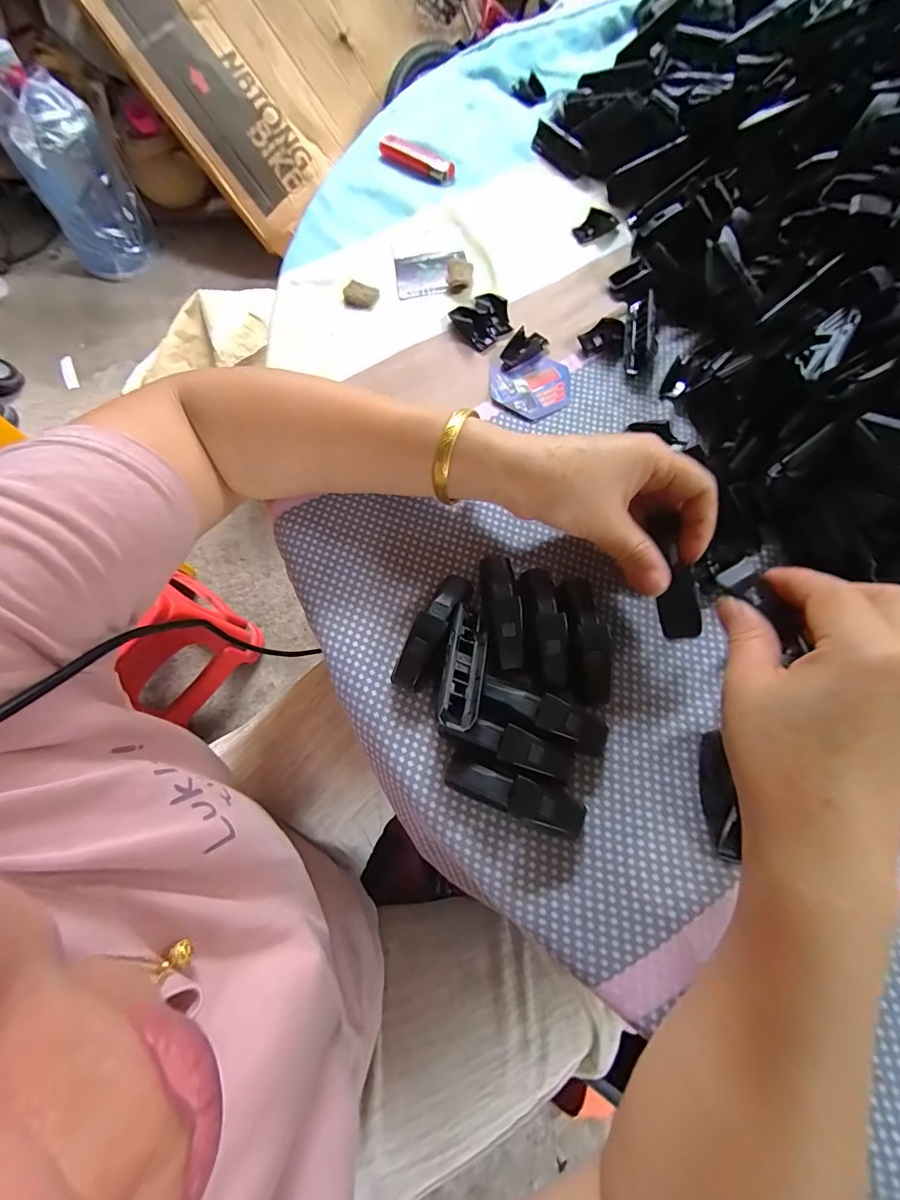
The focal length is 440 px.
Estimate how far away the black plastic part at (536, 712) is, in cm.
23.9
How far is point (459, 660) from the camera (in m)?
0.230
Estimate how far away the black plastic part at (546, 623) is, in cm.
25.3
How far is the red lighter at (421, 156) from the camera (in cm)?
41.7
